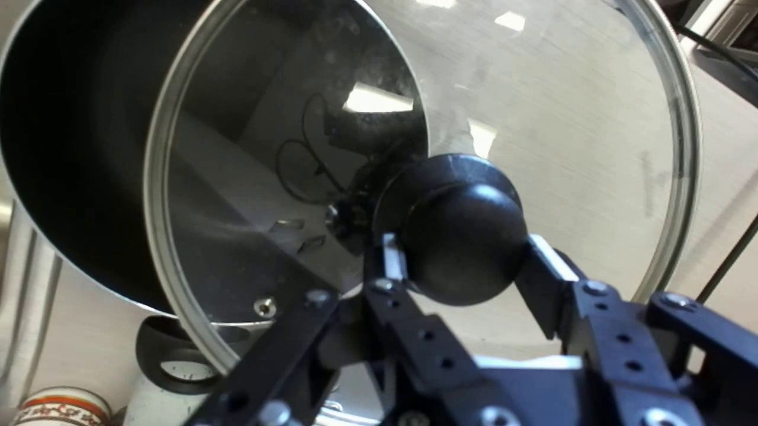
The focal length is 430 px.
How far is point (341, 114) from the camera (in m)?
0.20
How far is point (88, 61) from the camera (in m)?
0.28
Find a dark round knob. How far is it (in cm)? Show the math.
Location: (464, 229)
Opposite edges: (406, 256), (526, 231)
Size in pixels = √((526 - 406)² + (256 - 231)²) = 123 px
Actual size ≈ 4.3 cm
Distance = focal length × actual size / size in pixels = 430 × 4.3 / 123 = 15.0 cm
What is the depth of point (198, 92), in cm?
18.6
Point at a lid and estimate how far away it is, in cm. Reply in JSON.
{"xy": [324, 89], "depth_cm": 19.4}
